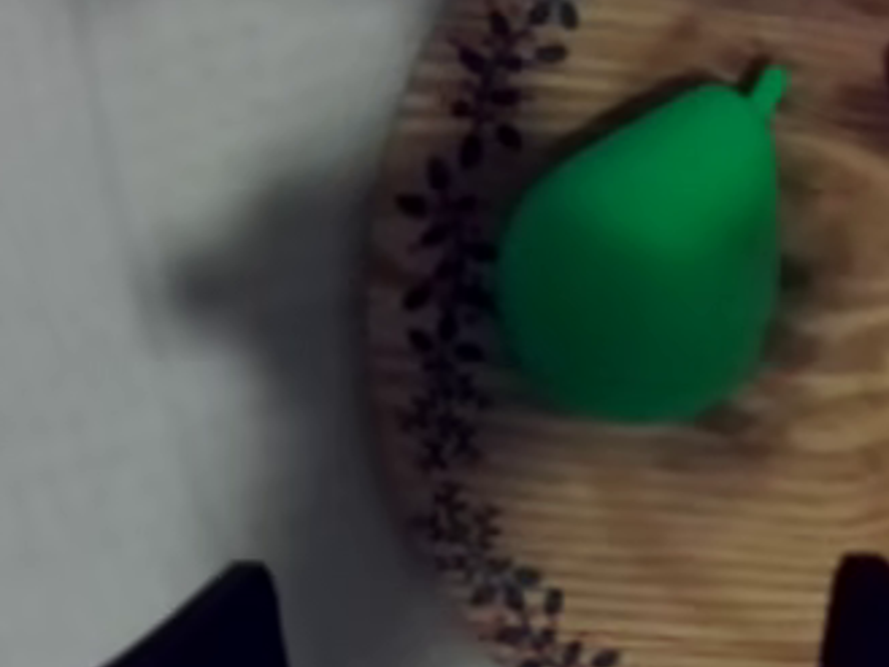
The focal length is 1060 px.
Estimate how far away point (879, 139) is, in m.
0.266
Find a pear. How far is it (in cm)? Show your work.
Pixel: (647, 249)
Opposite edges: (500, 233), (778, 243)
Size in pixels = sqrt((778 - 500)^2 + (243 - 233)^2) = 278 px
Actual size: about 6.0 cm
Distance = focal length * actual size / size in pixels = 1060 * 6.0 / 278 = 22.9 cm
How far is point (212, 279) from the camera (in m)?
0.254
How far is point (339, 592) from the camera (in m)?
0.273
